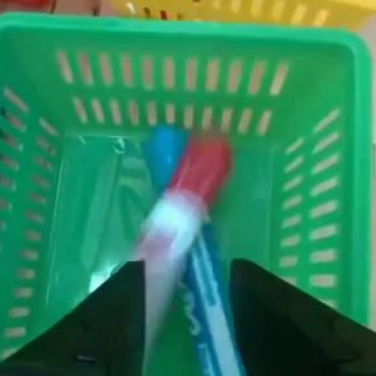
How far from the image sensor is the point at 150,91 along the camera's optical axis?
14.3 cm

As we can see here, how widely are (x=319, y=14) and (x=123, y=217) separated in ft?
0.319

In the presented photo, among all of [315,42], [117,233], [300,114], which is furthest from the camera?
[117,233]

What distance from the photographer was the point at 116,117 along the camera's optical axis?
0.523 feet

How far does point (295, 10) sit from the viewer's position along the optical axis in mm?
136

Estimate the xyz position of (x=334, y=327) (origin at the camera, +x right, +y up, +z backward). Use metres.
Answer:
(0.024, -0.023, -0.071)

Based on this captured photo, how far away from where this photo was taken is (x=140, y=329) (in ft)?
0.282

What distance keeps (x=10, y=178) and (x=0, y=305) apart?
43mm

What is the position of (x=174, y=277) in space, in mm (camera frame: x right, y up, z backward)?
(-5, -30, -139)

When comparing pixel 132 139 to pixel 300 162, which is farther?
pixel 132 139

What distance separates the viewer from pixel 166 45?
0.407 feet

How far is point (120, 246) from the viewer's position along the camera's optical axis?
164 millimetres

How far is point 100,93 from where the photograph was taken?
0.481 feet

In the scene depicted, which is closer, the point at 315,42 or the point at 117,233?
the point at 315,42

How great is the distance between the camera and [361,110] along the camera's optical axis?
11.7 centimetres

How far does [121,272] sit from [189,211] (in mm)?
52

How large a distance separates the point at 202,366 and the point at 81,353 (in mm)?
89
